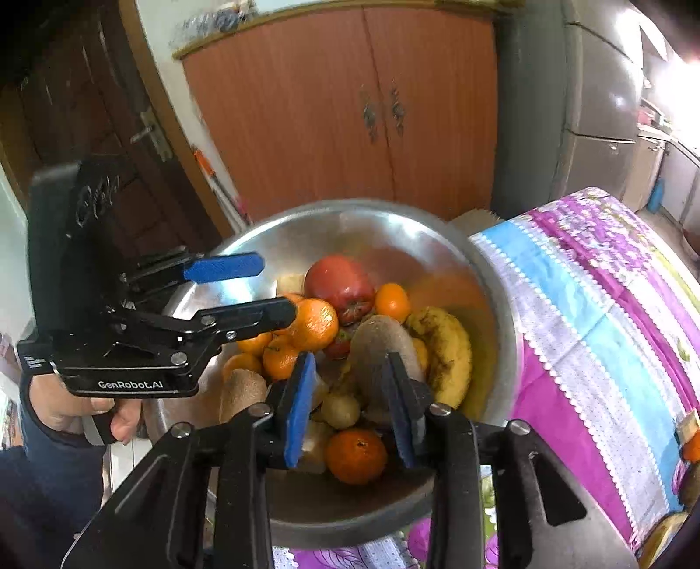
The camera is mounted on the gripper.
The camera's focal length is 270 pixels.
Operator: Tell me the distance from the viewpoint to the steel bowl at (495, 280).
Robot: 168 millimetres
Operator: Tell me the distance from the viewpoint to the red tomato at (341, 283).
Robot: 227 millimetres
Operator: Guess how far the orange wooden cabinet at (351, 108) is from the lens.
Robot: 536 millimetres
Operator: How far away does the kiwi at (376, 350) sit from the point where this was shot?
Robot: 171 millimetres
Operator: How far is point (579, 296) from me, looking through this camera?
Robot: 220 millimetres
